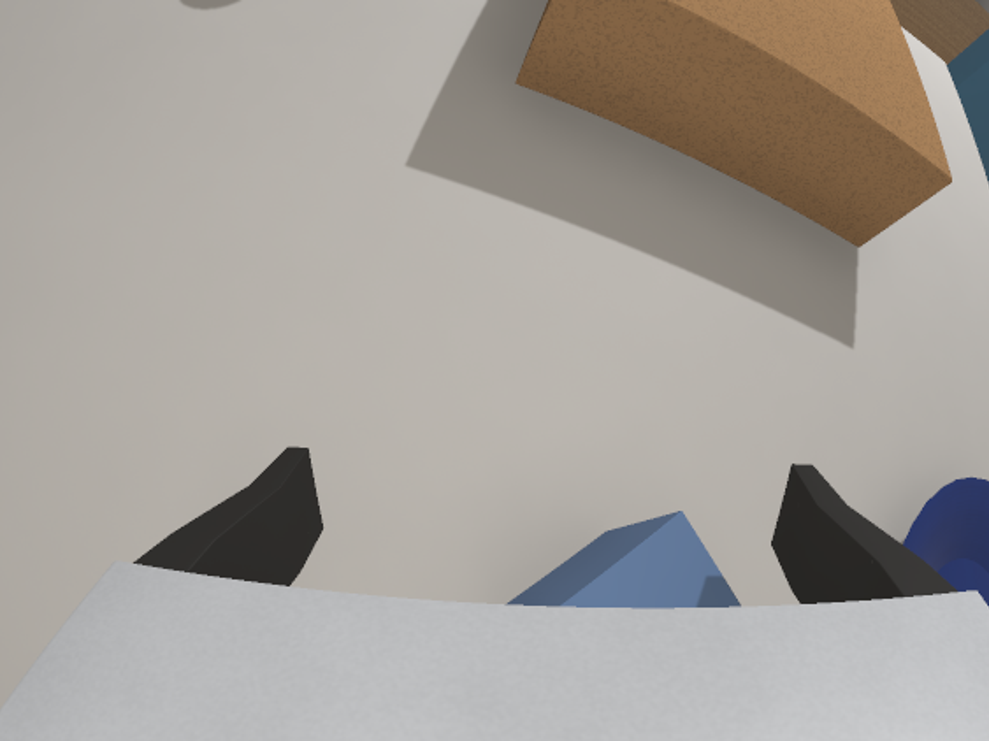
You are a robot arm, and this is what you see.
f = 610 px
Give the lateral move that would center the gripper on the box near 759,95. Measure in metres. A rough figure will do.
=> right 0.08 metres
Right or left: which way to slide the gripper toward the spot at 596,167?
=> right
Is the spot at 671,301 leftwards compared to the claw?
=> no
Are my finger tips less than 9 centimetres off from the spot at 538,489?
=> yes
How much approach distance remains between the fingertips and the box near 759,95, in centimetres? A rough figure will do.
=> approx. 12 centimetres
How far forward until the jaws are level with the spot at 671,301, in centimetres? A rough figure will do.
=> approx. 10 centimetres
